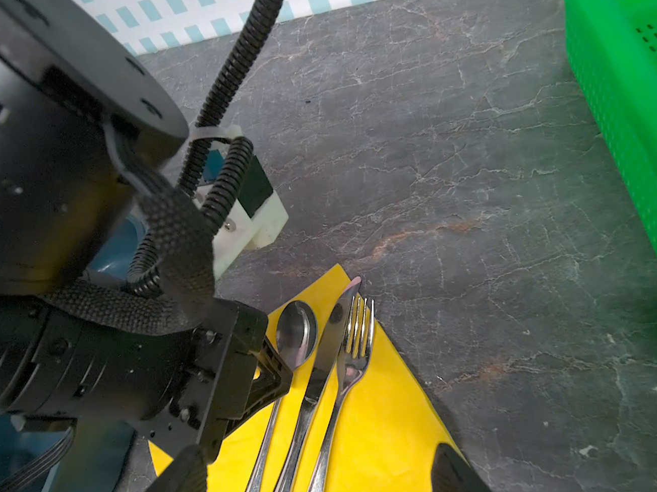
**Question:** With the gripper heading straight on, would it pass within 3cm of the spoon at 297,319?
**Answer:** No

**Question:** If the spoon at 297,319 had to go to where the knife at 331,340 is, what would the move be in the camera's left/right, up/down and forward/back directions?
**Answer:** Right: 2.6cm, down: 1.3cm, back: 1.6cm

